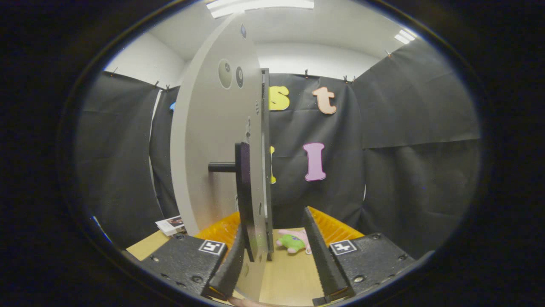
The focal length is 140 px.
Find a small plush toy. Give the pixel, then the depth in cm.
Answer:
(295, 242), 55.0 cm

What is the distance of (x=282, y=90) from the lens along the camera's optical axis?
0.943 metres

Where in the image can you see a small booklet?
(170, 224)

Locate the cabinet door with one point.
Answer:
(208,140)

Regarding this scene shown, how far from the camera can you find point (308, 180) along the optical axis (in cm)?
95.3

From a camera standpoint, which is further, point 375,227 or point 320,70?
point 320,70

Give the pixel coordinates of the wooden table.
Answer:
(289,276)

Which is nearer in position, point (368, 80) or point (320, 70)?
point (368, 80)

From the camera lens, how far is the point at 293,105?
0.953 m

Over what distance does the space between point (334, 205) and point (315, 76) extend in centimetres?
125.2

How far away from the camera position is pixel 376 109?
750mm

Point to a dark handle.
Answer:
(243,192)

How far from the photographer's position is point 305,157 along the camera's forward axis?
95.4 centimetres

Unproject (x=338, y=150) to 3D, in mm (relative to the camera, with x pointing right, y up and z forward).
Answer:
(468, 35, 959)

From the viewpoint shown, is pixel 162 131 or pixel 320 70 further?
pixel 320 70

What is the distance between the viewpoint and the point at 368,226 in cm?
77.3

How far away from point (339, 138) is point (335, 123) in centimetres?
13.1

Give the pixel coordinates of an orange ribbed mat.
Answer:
(336,228)

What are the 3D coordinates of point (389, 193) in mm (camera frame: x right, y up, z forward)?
(774, -305, 651)

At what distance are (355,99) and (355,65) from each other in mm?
798

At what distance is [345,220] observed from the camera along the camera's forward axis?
0.934 metres

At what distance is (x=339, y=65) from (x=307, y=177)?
144.9 cm

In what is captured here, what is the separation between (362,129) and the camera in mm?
927
